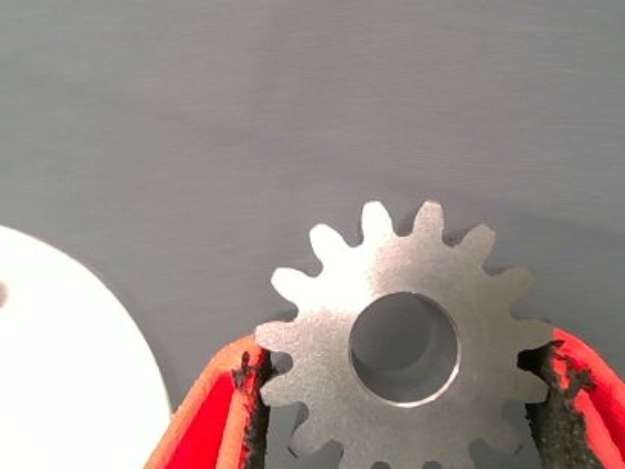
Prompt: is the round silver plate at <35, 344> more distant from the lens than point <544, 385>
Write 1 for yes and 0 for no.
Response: 1

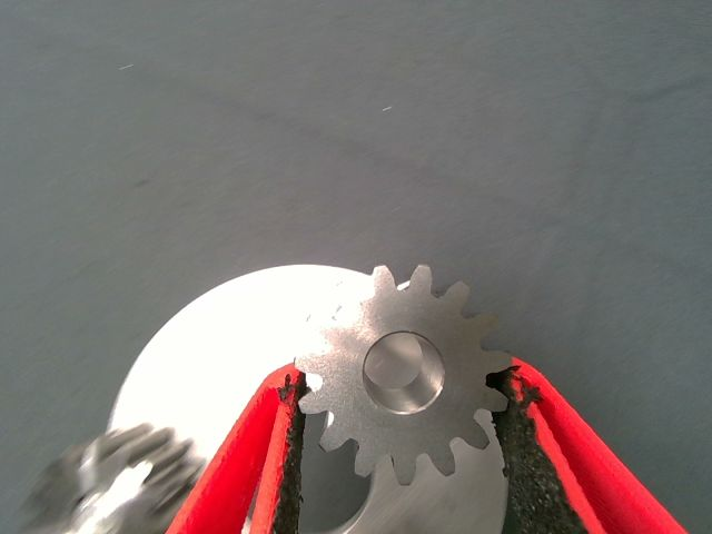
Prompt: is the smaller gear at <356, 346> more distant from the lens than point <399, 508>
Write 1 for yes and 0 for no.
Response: 0

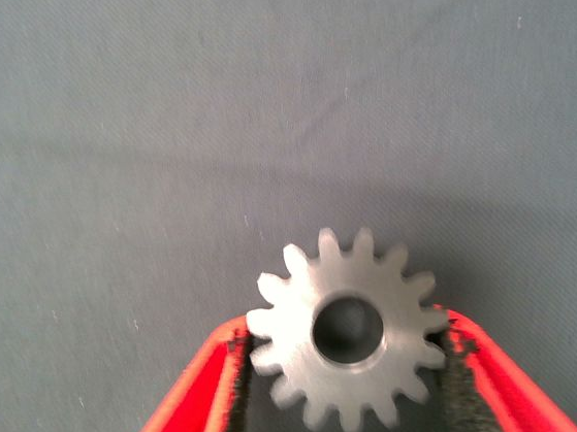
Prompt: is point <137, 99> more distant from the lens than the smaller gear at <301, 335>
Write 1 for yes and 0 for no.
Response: 1

